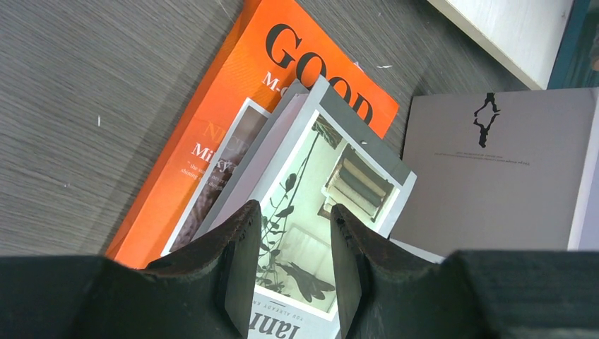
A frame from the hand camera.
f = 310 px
- depth reading for point (289,288): 0.245 metres
- distance from camera to point (246,190): 0.215 metres
- point (559,241) distance from viewpoint: 0.245 metres
